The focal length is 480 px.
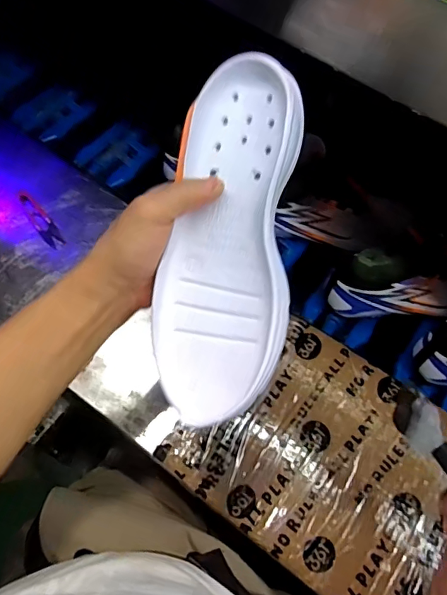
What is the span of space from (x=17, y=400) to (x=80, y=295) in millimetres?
86

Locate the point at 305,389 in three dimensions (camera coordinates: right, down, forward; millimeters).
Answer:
(95, 106, 547)

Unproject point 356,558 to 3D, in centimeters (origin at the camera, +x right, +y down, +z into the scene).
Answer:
(13.5, 26.4, 48.1)

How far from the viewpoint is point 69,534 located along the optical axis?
483 mm

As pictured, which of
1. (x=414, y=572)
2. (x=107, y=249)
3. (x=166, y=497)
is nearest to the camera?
(x=107, y=249)

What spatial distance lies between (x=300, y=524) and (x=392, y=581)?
0.104 meters

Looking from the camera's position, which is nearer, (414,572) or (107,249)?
(107,249)

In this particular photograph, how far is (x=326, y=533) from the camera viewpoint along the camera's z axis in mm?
488

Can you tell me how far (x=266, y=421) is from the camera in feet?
1.742

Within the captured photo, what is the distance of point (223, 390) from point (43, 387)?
0.434 feet

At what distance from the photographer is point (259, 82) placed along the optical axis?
36.2cm

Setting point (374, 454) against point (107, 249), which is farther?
point (374, 454)

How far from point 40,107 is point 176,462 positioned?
0.590 meters

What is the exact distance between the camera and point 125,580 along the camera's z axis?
0.351 m

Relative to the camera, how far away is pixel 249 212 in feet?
1.152

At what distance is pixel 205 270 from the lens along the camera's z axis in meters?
0.358

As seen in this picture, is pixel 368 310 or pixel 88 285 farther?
pixel 368 310

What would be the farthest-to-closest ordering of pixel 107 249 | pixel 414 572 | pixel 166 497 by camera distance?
pixel 166 497
pixel 414 572
pixel 107 249

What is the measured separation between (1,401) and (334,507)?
1.156 ft

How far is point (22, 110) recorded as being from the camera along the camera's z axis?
0.750 metres

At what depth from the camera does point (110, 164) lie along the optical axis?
0.721 m

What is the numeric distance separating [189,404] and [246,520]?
0.751 ft

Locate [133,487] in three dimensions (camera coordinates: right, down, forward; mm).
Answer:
(-112, 236, 590)
